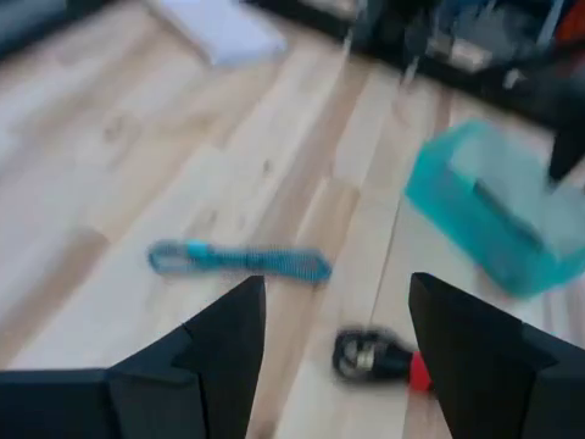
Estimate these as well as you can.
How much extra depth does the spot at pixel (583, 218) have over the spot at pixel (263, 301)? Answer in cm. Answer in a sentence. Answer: The front-to-back separation from the spot at pixel (263, 301) back to the spot at pixel (583, 218) is 30.9 cm.
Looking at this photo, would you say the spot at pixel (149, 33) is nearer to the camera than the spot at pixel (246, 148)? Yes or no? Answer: no
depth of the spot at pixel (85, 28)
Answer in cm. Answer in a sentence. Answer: Measured from the camera, the spot at pixel (85, 28) is 49.9 cm away.
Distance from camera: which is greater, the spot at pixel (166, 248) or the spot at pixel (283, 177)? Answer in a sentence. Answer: Between the spot at pixel (166, 248) and the spot at pixel (283, 177), the greater distance from the camera belongs to the spot at pixel (283, 177).
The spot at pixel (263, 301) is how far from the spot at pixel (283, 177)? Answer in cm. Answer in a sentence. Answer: A string stretched from the spot at pixel (283, 177) to the spot at pixel (263, 301) would measure 33.1 cm.
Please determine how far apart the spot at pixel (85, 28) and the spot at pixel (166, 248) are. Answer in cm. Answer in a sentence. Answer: A straight line from the spot at pixel (85, 28) to the spot at pixel (166, 248) would be 34.7 cm long.
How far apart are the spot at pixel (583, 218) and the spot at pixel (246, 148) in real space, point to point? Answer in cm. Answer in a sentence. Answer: The direct distance between the spot at pixel (583, 218) and the spot at pixel (246, 148) works out to 36.5 cm.
